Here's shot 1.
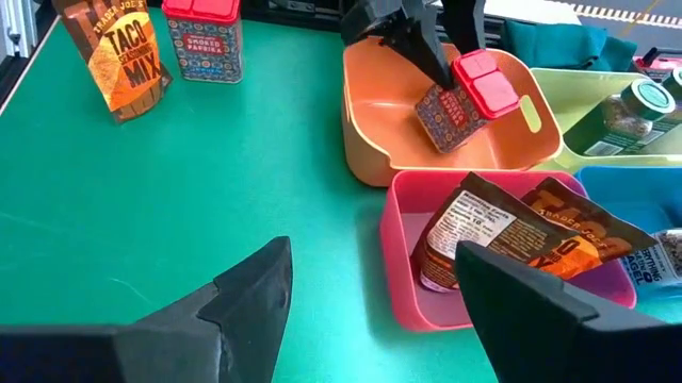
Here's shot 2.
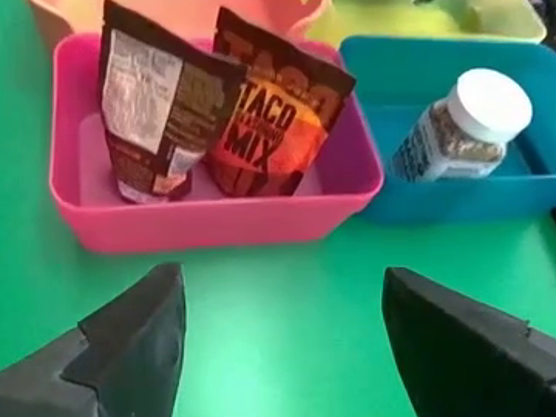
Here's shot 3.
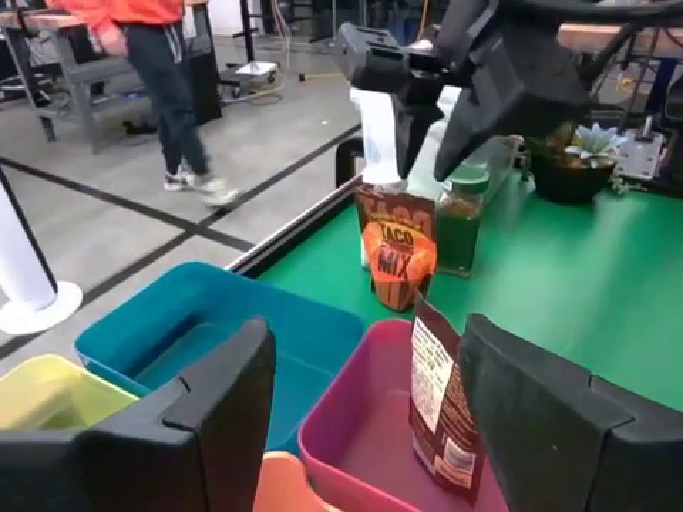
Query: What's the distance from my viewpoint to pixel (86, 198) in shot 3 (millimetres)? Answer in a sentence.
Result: Pixel (86, 198) in shot 3 lies at roughly 2491 mm from the camera.
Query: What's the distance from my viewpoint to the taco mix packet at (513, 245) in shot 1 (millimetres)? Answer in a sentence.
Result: The distance between the lens and the taco mix packet at (513, 245) in shot 1 is 244 mm.
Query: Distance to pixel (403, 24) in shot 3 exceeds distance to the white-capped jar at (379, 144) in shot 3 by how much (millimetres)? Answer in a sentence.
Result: With the white-capped jar at (379, 144) in shot 3 set to zero depth, pixel (403, 24) in shot 3 sits at 3566 mm.
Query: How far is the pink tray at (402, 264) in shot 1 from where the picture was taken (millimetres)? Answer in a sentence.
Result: Along the camera's viewing axis, the pink tray at (402, 264) in shot 1 is 257 mm out.
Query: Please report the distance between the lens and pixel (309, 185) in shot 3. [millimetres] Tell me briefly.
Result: The depth of pixel (309, 185) in shot 3 is 2543 mm.
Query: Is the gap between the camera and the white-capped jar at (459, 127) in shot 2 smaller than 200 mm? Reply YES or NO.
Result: NO.
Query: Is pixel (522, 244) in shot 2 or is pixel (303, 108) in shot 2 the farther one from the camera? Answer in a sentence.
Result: Of pixel (522, 244) in shot 2 and pixel (303, 108) in shot 2, the more distant from the viewpoint is pixel (522, 244) in shot 2.
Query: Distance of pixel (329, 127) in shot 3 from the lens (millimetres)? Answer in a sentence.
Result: Looking through the camera, pixel (329, 127) in shot 3 is about 3306 mm away.
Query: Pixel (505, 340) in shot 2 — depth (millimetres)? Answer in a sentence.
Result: Pixel (505, 340) in shot 2 has a depth from the camera of 72 mm.
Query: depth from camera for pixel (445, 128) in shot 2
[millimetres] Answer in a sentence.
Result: Along the camera's viewing axis, pixel (445, 128) in shot 2 is 300 mm out.
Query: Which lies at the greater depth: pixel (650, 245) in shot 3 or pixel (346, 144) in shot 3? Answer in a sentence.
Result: As for pixel (650, 245) in shot 3 and pixel (346, 144) in shot 3, the farther away is pixel (346, 144) in shot 3.
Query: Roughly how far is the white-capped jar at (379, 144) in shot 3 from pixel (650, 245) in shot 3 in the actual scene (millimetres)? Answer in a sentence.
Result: The straight-line distance between the white-capped jar at (379, 144) in shot 3 and pixel (650, 245) in shot 3 is 329 mm.
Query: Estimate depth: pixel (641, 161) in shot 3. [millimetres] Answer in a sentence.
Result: The distance from the camera to pixel (641, 161) in shot 3 is 662 mm.
